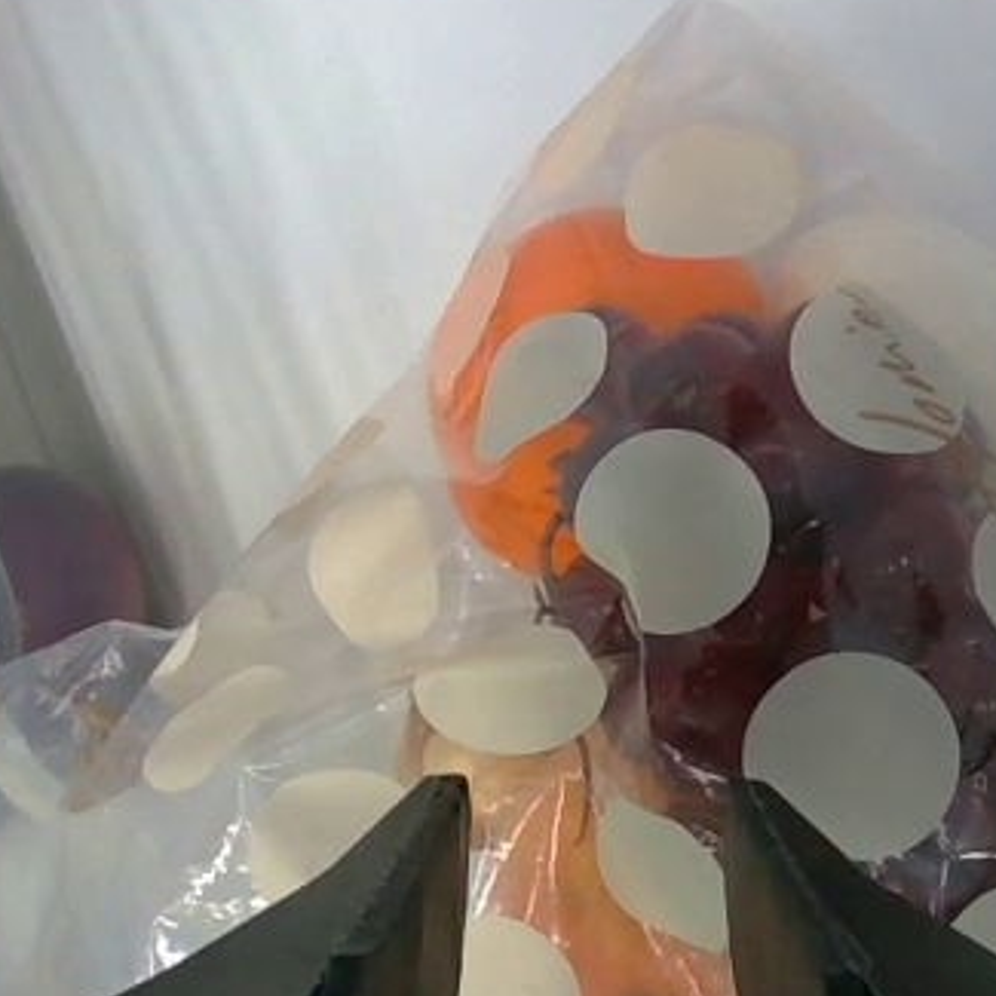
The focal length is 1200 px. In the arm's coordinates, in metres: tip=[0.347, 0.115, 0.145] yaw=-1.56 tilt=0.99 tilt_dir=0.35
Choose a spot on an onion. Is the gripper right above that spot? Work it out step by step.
Onion: pixel (65, 550)
Where the gripper would land: (695, 790)
Gap right in the image ≈ -0.207 m
Gap up in the image ≈ 0.055 m
Image right, in the arm's axes = (cos(yaw), sin(yaw)) = (cos(-1.56), sin(-1.56)) = (0.011, -1.000)
Image up, in the arm's axes = (-sin(yaw), cos(yaw)) = (1.000, 0.011)
Move = gap right × image right + gap up × image up = -0.207 × (0.011, -1.000) + 0.055 × (1.000, 0.011) = (0.053, 0.208) m
Target = tip + move = (0.347, 0.115) + (0.053, 0.208) = (0.400, 0.323) m
Distance to move = √(0.053² + 0.208²) = 0.215 m
Lined up (within 0.02 m)? 0.215 ≥ 0.02, so no
